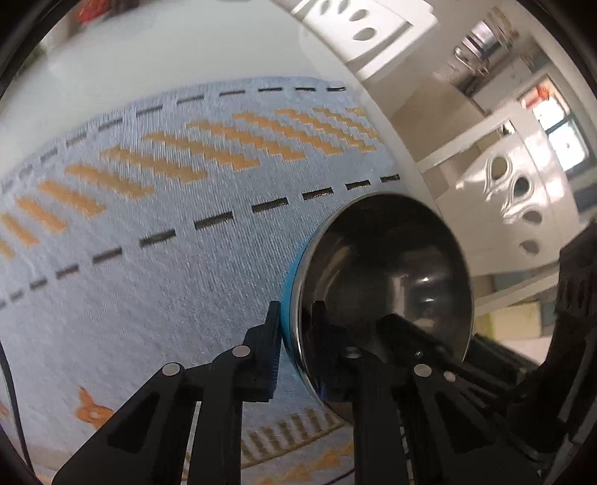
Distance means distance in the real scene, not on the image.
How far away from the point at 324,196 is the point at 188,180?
0.102m

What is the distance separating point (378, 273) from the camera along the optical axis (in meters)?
0.152

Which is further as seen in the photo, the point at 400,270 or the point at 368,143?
the point at 368,143

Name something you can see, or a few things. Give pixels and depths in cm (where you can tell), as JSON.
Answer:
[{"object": "steel bowl", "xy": [388, 283], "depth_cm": 15.3}, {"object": "blue patterned mat", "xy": [156, 283], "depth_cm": 12.4}, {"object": "white desk", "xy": [149, 52]}, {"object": "blue bowl", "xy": [287, 298]}]

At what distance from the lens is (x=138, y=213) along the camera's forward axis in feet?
0.424

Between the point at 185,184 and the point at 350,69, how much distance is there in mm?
382

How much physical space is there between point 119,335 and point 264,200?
0.449 ft

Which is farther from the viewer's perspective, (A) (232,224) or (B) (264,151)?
(B) (264,151)

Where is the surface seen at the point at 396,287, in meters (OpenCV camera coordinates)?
(0.071, 0.027, 0.152)

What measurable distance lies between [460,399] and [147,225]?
0.184 metres

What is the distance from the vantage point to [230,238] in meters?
0.145

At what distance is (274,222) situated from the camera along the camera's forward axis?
0.156 metres

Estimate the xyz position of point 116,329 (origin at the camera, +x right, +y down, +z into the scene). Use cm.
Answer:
(-11.5, 5.2, 10.7)

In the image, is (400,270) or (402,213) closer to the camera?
(402,213)

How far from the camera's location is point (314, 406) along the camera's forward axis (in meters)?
0.131

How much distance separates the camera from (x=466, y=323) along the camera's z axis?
0.367 feet

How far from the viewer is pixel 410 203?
0.383 ft

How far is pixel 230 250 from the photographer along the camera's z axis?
5.62 inches
